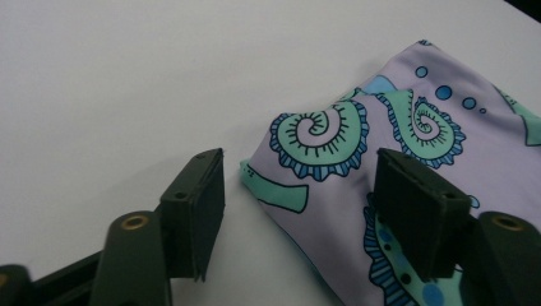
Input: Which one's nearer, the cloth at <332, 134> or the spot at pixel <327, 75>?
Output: The cloth at <332, 134>
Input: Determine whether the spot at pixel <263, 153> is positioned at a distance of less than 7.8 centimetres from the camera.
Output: No
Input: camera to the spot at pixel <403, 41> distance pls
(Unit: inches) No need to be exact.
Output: 8 inches
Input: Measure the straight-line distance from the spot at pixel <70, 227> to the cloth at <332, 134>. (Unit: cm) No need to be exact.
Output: 10 centimetres
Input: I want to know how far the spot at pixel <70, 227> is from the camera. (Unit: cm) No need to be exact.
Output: 10 centimetres
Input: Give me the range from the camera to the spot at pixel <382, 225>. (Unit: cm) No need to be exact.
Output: 8 centimetres
